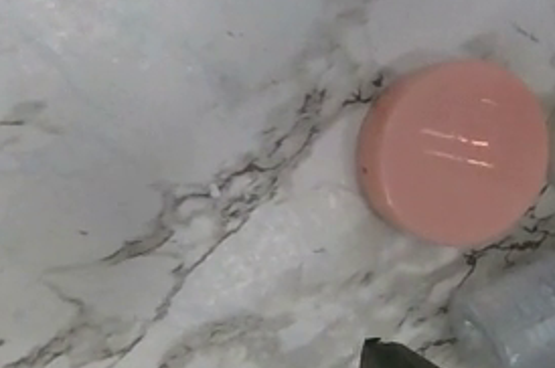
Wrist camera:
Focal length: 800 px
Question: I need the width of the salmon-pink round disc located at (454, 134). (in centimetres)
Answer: About 5.6 centimetres.

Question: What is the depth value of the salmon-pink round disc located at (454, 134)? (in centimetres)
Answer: The salmon-pink round disc located at (454, 134) sits about 22.9 centimetres away.

